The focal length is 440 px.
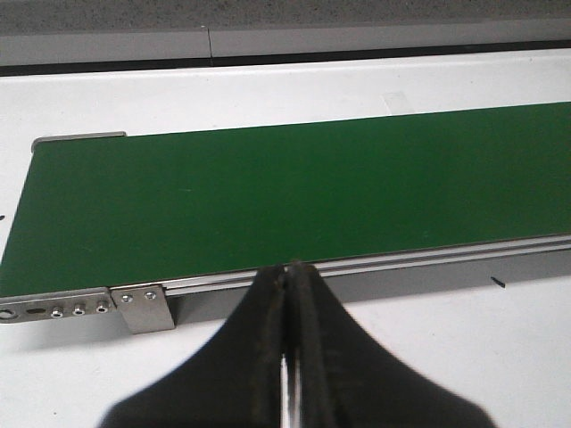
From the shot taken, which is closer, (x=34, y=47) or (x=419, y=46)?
(x=34, y=47)

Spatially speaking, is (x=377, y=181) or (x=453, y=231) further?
(x=377, y=181)

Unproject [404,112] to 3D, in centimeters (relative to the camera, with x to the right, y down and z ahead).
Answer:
(14.4, -9.9, 53.4)

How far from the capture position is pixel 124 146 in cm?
38.2

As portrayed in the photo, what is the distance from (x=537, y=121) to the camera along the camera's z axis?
1.393 feet

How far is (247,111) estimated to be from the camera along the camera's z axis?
0.524m

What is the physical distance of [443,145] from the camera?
0.398 metres

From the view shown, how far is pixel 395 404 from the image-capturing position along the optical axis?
0.061 meters

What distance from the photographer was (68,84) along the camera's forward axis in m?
0.542

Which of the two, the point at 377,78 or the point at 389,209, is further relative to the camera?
the point at 377,78

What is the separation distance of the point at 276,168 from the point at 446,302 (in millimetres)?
184

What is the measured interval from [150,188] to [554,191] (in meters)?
0.332

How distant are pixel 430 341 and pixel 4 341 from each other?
331mm

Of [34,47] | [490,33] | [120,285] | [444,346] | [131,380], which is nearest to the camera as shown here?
[120,285]

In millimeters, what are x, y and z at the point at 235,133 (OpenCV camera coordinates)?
(-47, -56, 399)

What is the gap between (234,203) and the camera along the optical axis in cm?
34.7

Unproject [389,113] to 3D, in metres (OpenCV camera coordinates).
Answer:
(0.125, -0.098, 0.532)

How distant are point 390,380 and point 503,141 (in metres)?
0.391

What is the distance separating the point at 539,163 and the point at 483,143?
4.9cm

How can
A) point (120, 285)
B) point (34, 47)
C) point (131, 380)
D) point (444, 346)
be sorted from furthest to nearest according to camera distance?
point (34, 47) > point (444, 346) > point (131, 380) > point (120, 285)

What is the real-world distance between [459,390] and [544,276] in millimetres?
142

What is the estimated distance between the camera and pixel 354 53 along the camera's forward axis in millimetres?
603

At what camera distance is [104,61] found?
56.1 centimetres
